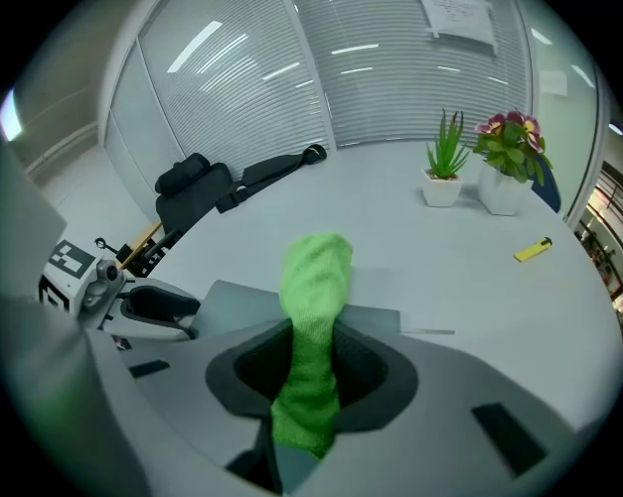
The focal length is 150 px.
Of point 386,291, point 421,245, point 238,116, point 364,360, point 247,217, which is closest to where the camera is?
point 364,360

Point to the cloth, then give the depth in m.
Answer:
(315, 285), 0.106 m

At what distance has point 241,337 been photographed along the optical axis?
6.6cm

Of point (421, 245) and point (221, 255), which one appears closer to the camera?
point (421, 245)

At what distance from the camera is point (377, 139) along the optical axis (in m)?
0.57

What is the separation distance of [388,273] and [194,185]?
1149mm

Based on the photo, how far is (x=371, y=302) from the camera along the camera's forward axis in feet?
0.41

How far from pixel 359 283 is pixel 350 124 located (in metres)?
0.74

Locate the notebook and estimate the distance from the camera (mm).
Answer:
(234, 300), 152 mm

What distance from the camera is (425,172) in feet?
0.58

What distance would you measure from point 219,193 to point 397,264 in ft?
3.42

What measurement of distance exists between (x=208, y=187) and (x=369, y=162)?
0.95 meters

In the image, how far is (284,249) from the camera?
0.691ft

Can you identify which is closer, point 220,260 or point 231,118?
point 220,260

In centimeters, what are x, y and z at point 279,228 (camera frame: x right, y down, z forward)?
(-5.6, -3.5, 25.7)

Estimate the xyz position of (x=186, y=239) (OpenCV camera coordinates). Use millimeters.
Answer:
(-387, -27, 384)

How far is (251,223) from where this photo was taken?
30.6 cm

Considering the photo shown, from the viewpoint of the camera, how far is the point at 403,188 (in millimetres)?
240

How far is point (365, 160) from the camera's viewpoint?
0.42 m
